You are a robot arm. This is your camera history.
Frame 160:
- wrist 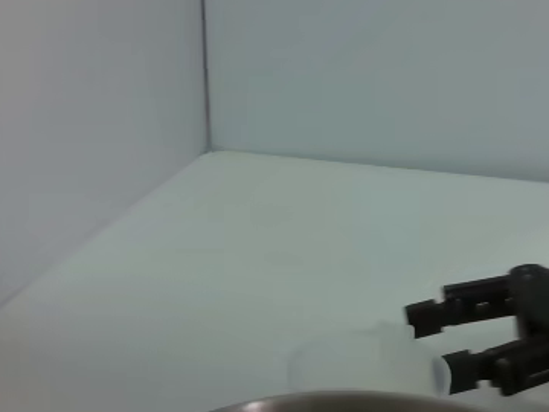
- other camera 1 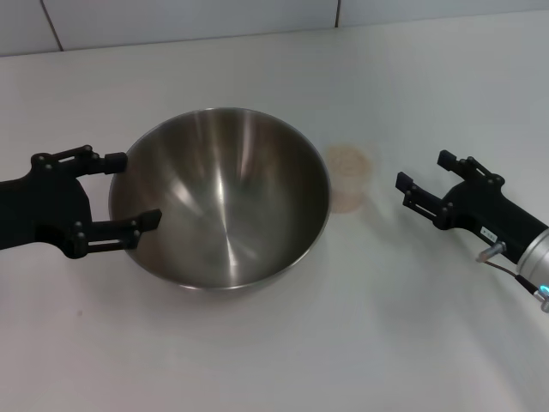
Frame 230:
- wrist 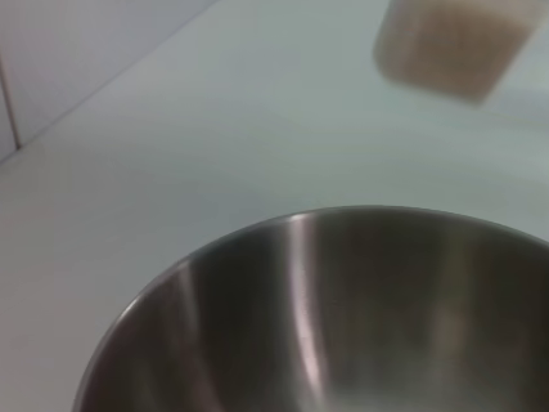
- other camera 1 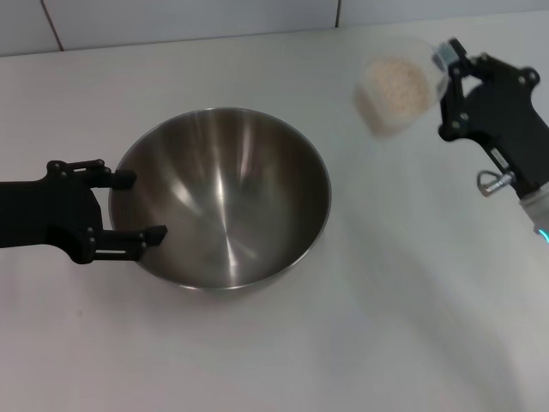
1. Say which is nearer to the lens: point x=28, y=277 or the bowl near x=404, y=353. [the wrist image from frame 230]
The bowl near x=404, y=353.
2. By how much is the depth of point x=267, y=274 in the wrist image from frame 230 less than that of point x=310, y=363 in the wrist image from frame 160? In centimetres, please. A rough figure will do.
20 cm.
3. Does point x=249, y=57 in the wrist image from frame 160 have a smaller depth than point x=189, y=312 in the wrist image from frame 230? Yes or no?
No.
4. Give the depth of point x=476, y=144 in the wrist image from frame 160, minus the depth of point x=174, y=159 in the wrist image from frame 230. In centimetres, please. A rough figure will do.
27 cm.
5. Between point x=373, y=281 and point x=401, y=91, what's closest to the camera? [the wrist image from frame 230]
Point x=373, y=281.
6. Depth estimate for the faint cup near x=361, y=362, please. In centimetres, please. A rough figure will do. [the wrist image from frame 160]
55 cm.
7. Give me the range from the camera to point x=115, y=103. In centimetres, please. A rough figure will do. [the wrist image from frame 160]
73 cm.
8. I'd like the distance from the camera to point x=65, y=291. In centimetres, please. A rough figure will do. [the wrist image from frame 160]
65 cm.
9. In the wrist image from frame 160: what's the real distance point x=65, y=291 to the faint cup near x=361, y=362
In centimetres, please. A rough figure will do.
22 cm.
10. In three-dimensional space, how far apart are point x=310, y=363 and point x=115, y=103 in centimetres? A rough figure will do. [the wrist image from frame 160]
29 cm.
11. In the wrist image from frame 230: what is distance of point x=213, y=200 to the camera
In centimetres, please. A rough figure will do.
51 cm.
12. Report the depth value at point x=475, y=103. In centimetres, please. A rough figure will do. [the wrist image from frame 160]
81 cm.
